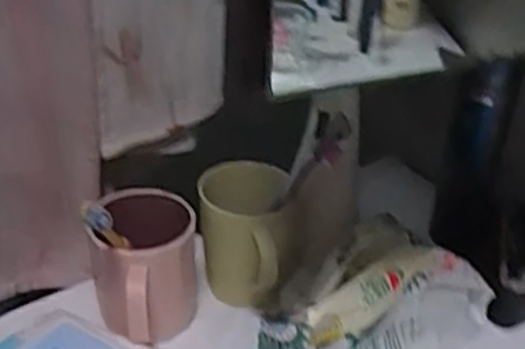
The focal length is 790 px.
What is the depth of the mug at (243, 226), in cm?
67.2
